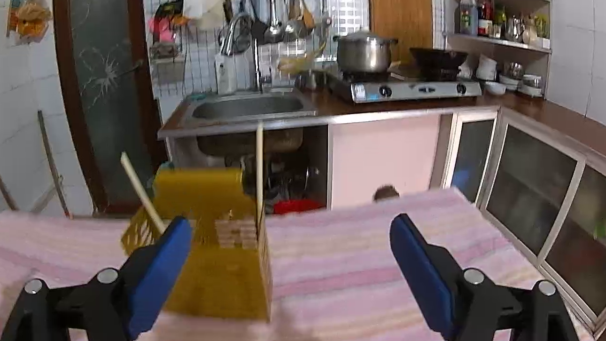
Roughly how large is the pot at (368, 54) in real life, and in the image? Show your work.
Actual span ≈ 23.1 cm
Opposite edges: (337, 52), (391, 52)
Apparent span = 391 − 337 = 54 px
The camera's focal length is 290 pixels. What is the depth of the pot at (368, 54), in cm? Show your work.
Depth = focal length × actual span / apparent span = 290 × 23.1 / 54 = 124.1 cm
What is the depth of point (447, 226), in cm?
41.1
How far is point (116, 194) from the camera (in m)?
1.65
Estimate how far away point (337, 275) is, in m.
0.35
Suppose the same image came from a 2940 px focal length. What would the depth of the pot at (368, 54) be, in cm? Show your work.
Depth = focal length × actual span / apparent span = 2940 × 23.1 / 54 = 1257.7 cm
